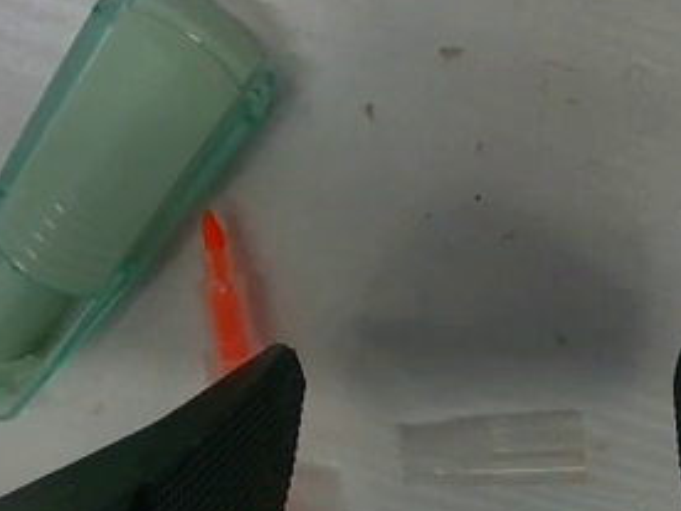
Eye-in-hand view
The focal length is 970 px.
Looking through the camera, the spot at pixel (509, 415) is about 17 centimeters away.
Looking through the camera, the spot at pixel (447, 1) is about 14 centimeters away.
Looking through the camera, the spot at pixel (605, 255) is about 15 centimeters away.
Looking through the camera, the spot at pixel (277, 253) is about 16 centimeters away.
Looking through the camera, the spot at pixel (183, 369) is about 18 centimeters away.
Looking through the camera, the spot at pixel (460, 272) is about 16 centimeters away.
